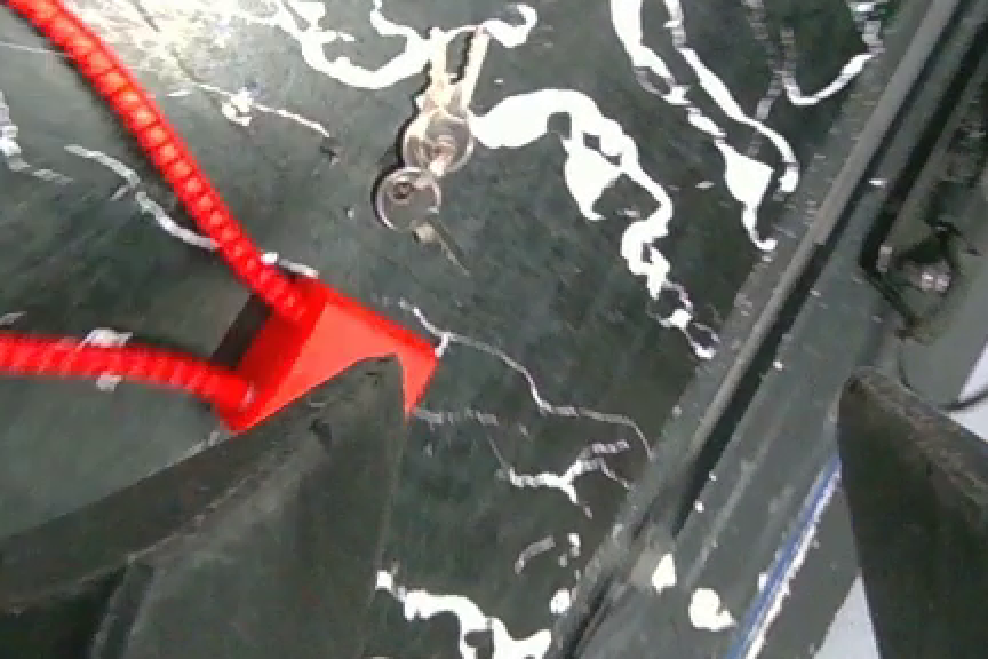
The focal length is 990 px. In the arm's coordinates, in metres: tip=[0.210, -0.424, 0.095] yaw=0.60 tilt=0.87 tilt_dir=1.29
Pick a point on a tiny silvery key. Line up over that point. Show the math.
Tiny silvery key: at (424, 154)
Going straight down, the gripper lands at: (337, 238)
Gap right in the picture ≈ 0.022 m
Gap up in the picture ≈ 0.014 m
Picture right, in the arm's axes = (cos(yaw), sin(yaw)) = (cos(0.60), sin(0.60)) = (0.825, 0.565)
Picture up, in the arm's axes = (-sin(yaw), cos(yaw)) = (-0.565, 0.825)
Move = gap right × picture right + gap up × picture up = 0.022 × (0.825, 0.565) + 0.014 × (-0.565, 0.825) = (0.010, 0.024) m
Goal = tip + move = (0.210, -0.424) + (0.010, 0.024) = (0.220, -0.400) m
Distance to move = √(0.010² + 0.024²) = 0.026 m
Already lined up (within 0.02 m)? 0.026 ≥ 0.02, so no
